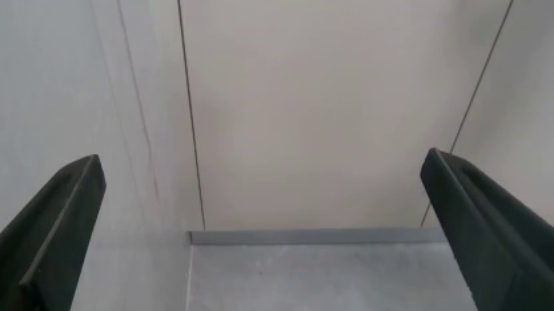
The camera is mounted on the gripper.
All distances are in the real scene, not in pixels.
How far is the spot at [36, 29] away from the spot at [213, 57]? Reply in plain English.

Just about 357 mm.

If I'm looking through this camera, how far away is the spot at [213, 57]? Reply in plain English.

Roughly 590 mm from the viewpoint.

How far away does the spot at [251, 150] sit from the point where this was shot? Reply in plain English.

699 mm or so.

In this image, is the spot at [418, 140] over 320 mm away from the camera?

yep

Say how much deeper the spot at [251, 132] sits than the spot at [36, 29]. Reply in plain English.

Depth difference is 434 mm.

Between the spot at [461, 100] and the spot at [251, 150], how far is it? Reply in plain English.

Best guess: 321 mm.

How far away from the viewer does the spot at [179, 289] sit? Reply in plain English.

Depth: 706 mm.

